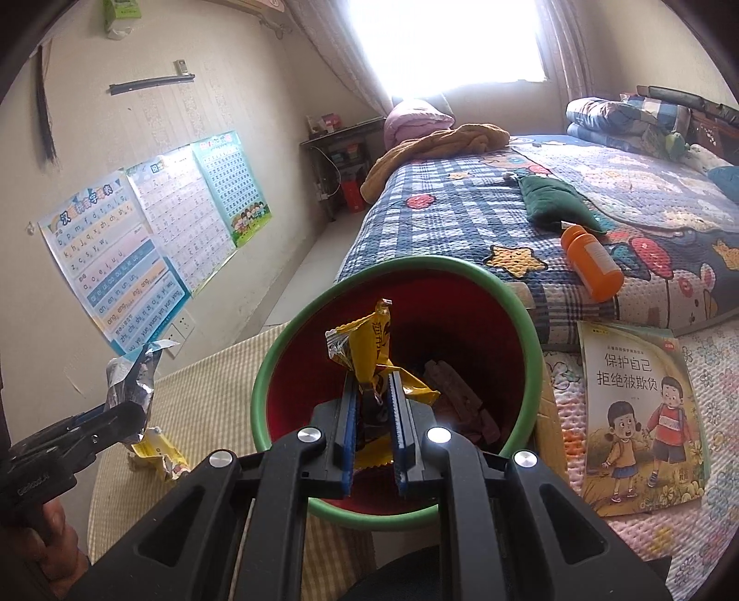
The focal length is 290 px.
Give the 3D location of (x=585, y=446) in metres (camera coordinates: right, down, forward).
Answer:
(0.228, 0.142, 0.210)

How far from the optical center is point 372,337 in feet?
0.393

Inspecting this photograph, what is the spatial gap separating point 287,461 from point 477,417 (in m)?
0.328

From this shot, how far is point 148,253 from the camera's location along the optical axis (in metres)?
0.770

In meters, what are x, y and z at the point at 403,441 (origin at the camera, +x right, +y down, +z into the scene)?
(0.010, 0.038, 0.077)

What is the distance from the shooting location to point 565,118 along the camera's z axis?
5.503ft

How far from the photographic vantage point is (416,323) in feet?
1.113

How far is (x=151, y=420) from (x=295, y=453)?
535mm

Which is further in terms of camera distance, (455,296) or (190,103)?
(190,103)

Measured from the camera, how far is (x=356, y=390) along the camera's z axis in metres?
0.107

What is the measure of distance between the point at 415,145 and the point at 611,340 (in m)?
1.185

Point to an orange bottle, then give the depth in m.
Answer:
(590, 268), 0.293 m

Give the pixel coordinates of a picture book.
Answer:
[641, 416]

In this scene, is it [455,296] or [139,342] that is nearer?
[455,296]

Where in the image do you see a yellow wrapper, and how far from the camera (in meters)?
(369,346), 0.118 meters

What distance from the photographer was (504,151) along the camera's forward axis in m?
1.042

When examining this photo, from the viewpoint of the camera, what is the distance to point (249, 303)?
1317mm

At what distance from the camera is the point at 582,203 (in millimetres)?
451

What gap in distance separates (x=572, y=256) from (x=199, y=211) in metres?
1.288

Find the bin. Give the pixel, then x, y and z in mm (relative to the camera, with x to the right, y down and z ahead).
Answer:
(294, 370), at (-79, 62, 289)

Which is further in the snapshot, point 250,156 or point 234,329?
point 250,156
